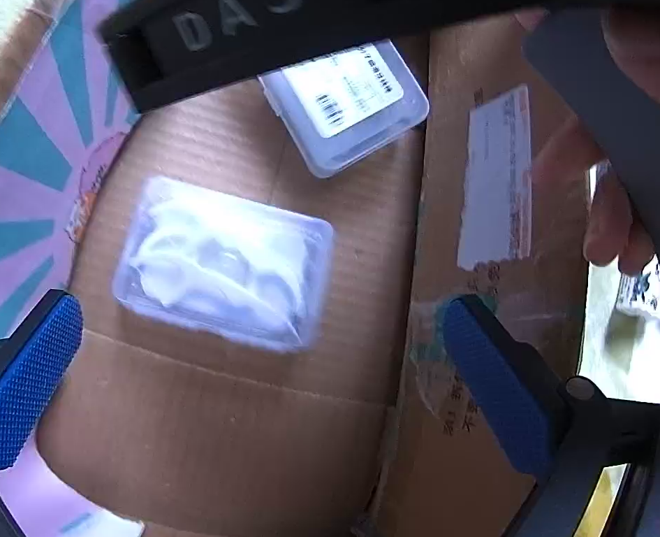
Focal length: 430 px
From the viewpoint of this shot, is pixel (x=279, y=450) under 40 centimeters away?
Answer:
yes
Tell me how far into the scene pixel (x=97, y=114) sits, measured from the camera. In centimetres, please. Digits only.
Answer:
15.3
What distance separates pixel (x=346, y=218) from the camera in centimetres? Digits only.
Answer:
21.4
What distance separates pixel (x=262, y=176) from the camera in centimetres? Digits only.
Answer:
20.6
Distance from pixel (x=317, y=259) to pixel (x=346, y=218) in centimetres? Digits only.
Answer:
2.9
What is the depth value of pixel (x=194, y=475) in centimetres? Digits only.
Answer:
19.0
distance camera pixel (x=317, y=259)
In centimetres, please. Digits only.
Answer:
19.9
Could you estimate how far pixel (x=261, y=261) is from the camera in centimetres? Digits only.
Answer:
18.8
